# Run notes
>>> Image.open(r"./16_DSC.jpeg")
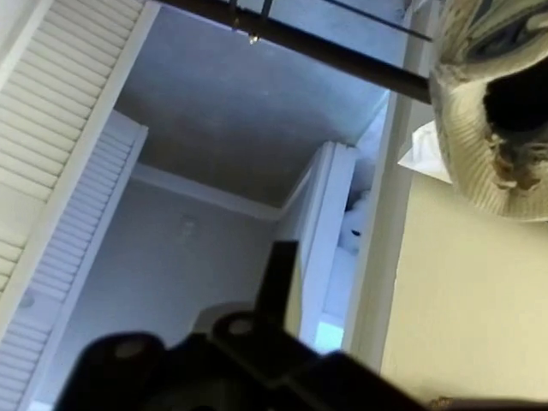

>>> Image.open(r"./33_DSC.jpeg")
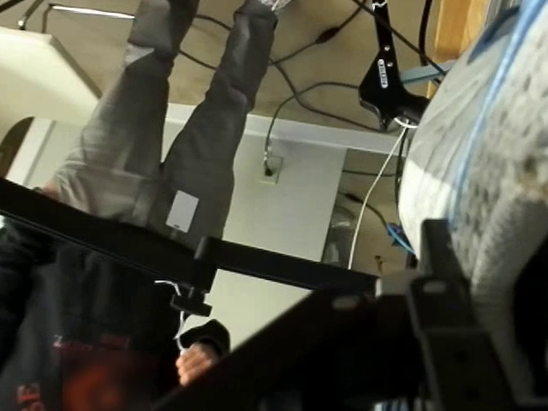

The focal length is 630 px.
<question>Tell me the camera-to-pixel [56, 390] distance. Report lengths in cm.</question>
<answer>Close to 131 centimetres.</answer>
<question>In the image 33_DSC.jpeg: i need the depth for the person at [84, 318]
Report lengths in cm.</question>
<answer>I'd estimate 135 centimetres.</answer>
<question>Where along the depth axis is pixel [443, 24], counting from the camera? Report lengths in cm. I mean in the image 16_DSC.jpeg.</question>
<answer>I'd say 21 centimetres.</answer>
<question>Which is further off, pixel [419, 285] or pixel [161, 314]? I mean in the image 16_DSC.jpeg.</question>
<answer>It would be pixel [161, 314].</answer>
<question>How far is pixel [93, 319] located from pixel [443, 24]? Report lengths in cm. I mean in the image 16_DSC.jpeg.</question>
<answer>Best guess: 223 centimetres.</answer>
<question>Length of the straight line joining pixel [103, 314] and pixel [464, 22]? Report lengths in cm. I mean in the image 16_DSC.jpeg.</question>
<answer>I get 224 centimetres.</answer>
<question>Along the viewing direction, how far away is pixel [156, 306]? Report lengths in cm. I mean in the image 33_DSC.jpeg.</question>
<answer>Depth: 143 centimetres.</answer>
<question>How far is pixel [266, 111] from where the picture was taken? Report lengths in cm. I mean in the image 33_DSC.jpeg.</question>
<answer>Its depth is about 257 centimetres.</answer>
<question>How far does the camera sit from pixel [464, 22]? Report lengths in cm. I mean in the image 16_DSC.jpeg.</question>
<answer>Maybe 20 centimetres.</answer>
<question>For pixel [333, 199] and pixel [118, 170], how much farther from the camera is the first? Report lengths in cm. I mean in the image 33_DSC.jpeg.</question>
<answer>Looks like 118 centimetres.</answer>
